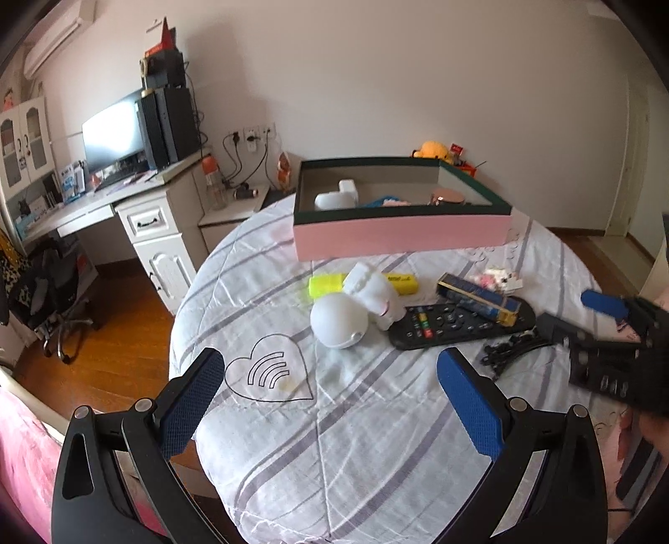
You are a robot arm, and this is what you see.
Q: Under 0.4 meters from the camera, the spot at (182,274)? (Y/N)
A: N
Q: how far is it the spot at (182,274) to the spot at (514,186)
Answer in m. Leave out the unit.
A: 2.097
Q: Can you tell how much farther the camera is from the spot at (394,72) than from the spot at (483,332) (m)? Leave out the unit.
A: 0.809
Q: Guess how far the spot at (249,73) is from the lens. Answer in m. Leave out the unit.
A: 0.952
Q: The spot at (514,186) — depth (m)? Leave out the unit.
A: 1.388
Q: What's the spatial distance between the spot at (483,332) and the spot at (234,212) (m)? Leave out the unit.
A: 1.122
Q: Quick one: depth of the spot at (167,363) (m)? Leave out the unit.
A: 0.970
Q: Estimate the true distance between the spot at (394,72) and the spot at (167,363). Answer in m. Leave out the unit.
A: 1.801
